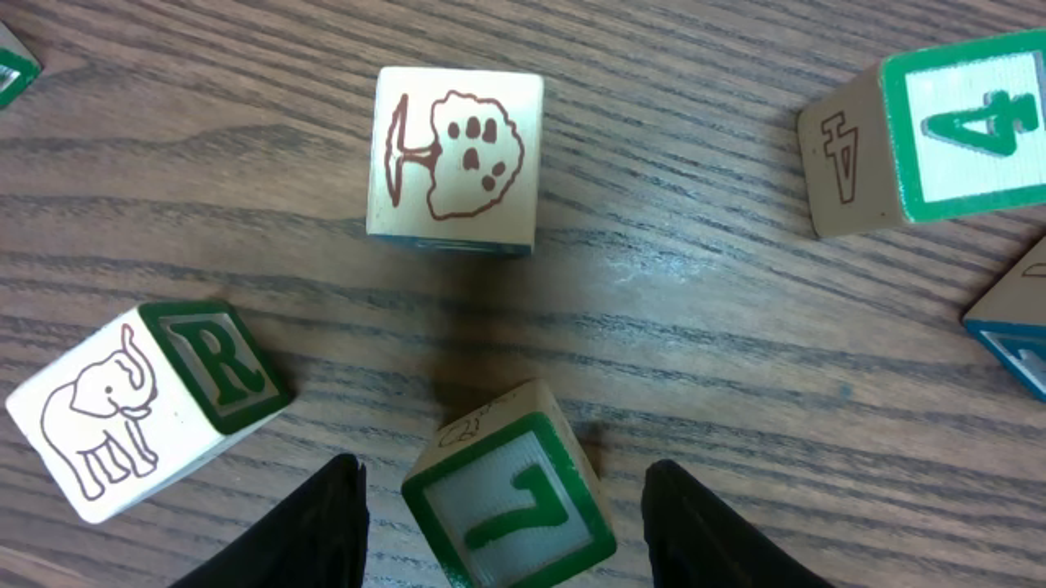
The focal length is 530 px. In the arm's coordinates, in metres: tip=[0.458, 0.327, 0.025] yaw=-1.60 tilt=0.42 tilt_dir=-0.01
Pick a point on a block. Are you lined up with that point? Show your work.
Block: at (160, 391)
Spot straight below the gripper: (517, 486)
Error right in the picture ≈ -0.065 m
Error up in the picture ≈ 0.017 m
Picture right, in the arm's axes = (cos(yaw), sin(yaw)) = (cos(-1.60), sin(-1.60)) = (-0.029, -1.000)
Picture up, in the arm's axes = (-sin(yaw), cos(yaw)) = (1.000, -0.029)
Move = error right × picture right + error up × picture up = -0.065 × (-0.029, -1.000) + 0.017 × (1.000, -0.029) = (0.019, 0.065) m
Target = tip + move = (0.458, 0.327) + (0.019, 0.065) = (0.477, 0.392) m
Distance to move = √(0.019² + 0.065²) = 0.068 m
Lined up (within 0.02 m)? 0.068 ≥ 0.02, so no
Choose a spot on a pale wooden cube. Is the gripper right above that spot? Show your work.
Pale wooden cube: at (455, 147)
Spot straight below the gripper: (517, 486)
Error right in the picture ≈ -0.012 m
Error up in the picture ≈ 0.061 m
Picture right, in the arm's axes = (cos(yaw), sin(yaw)) = (cos(-1.60), sin(-1.60)) = (-0.029, -1.000)
Picture up, in the arm's axes = (-sin(yaw), cos(yaw)) = (1.000, -0.029)
Move = error right × picture right + error up × picture up = -0.012 × (-0.029, -1.000) + 0.061 × (1.000, -0.029) = (0.061, 0.010) m
Target = tip + move = (0.458, 0.327) + (0.061, 0.010) = (0.519, 0.337) m
Distance to move = √(0.061² + 0.010²) = 0.062 m
Lined up (within 0.02 m)? 0.062 ≥ 0.02, so no
